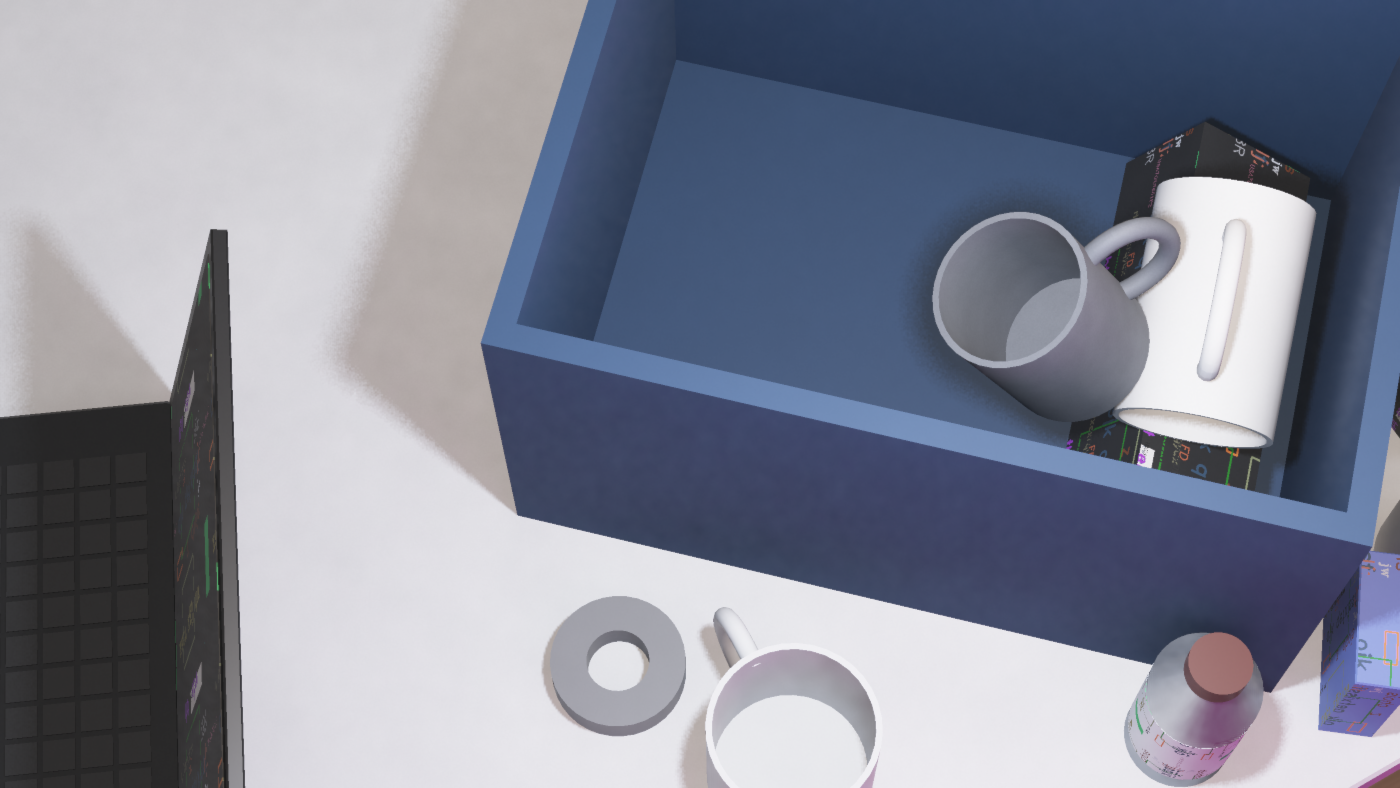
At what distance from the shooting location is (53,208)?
4.616 feet

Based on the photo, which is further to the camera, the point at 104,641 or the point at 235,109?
the point at 235,109

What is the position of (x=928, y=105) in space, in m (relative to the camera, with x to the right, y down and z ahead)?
(0.128, -0.161, 1.414)

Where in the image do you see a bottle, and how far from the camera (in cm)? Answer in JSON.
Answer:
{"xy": [1193, 708], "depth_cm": 118.4}

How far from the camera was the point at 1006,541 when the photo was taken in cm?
119.0

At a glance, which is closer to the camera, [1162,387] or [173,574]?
[1162,387]

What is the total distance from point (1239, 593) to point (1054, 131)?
0.34 metres

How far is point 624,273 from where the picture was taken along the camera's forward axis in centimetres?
138.5

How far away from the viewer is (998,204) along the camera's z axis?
1399 millimetres

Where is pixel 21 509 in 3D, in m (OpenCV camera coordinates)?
(-0.355, 0.060, 1.322)

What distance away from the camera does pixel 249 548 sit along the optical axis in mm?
1326

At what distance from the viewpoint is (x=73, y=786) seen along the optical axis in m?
1.26

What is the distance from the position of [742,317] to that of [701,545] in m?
0.14

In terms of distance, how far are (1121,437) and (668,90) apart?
344 millimetres

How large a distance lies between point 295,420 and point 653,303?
0.20m

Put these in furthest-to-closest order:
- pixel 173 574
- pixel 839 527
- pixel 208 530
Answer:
1. pixel 173 574
2. pixel 839 527
3. pixel 208 530

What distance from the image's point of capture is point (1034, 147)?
141.3 cm

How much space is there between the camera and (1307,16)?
1.25m
